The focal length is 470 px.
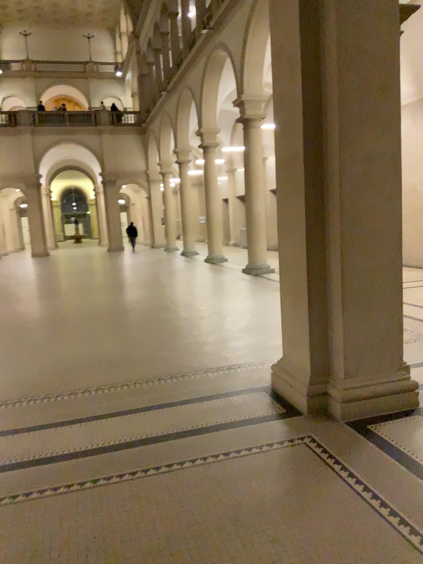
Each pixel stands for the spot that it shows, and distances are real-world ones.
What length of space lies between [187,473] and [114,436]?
836mm

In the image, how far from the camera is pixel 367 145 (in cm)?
353

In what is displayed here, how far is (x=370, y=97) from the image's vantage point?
349 cm

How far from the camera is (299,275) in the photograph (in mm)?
3906

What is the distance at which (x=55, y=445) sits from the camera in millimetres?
3477

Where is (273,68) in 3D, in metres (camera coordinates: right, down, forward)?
(0.50, -1.67, 3.76)

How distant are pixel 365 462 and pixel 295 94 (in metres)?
2.74

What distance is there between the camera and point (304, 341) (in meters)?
3.86

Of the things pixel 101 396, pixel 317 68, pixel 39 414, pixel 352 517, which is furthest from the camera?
pixel 101 396

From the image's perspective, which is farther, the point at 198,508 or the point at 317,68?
the point at 317,68

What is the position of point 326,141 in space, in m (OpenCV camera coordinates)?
(0.89, -1.04, 3.61)

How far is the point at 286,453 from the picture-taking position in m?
3.15

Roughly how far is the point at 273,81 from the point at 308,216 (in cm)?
113

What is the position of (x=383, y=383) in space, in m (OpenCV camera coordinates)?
(1.38, 0.86, 3.74)

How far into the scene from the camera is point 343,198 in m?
3.54

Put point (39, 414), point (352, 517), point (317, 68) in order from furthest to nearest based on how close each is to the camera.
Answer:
point (39, 414) > point (317, 68) > point (352, 517)

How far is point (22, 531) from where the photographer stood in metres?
2.48

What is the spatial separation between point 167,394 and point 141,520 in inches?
71.1

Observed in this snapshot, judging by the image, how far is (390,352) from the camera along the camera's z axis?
378 centimetres

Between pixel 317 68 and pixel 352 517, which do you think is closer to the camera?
pixel 352 517

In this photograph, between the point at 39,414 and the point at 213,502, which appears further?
the point at 39,414

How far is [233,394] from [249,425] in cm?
65

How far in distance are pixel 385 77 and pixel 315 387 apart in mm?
2459
